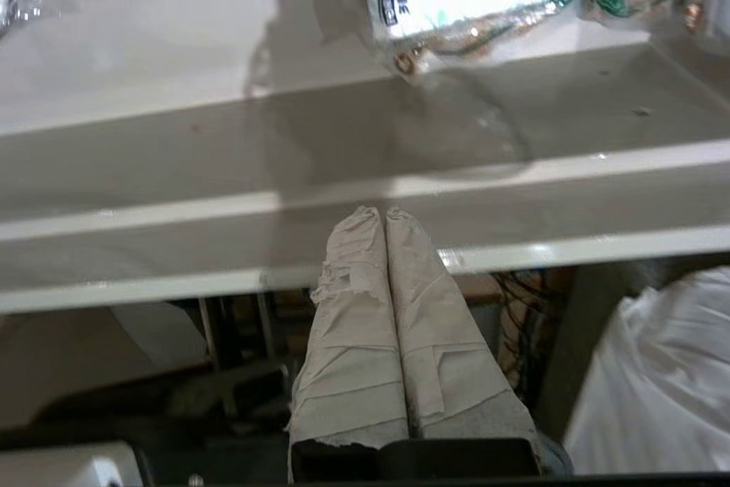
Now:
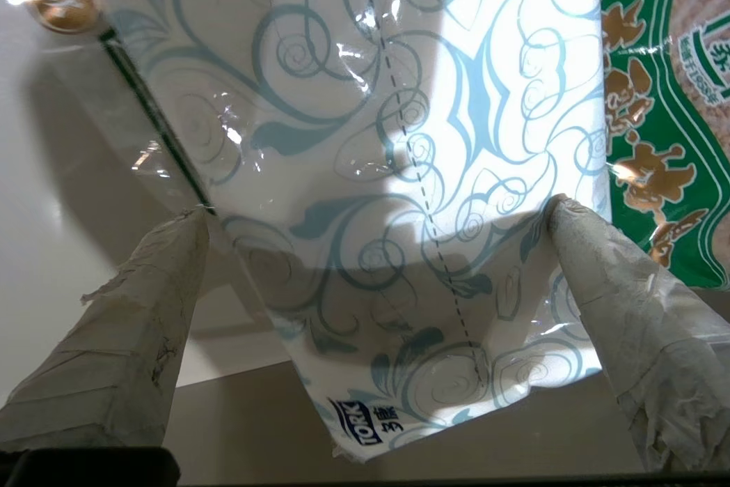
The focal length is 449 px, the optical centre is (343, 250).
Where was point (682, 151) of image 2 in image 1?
out of view
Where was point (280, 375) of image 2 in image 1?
[342, 87]
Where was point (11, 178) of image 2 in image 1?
out of view
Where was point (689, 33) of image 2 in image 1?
out of view
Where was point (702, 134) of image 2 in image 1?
out of view
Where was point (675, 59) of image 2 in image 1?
out of view
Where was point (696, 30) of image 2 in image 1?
out of view
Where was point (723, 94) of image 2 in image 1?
out of view
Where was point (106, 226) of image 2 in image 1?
out of view
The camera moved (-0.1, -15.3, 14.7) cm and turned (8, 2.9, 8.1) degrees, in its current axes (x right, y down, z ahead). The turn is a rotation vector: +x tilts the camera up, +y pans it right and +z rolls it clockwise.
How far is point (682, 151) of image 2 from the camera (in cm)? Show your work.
In image 1: out of view, so can't triangulate
Depth: about 15.2 cm
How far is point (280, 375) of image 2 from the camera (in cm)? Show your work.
In image 1: (342, 87)
Lens distortion: small
Without the rotation = (342, 87) rotated by (-8, -2.9, -8.1) degrees = (302, 158)
Shift in y = 158 - 375 = -217 px
Pixels from centre = 158 - 250 = -92 px
Depth = (focal length * move down - pixels from centre * move ahead) / shift = (449 * (-15.3) - (-92) * 14.7) / (-217) = (-6869.7 - (-1352.4)) / (-217) = -5517.3 / (-217) = 25.4 cm
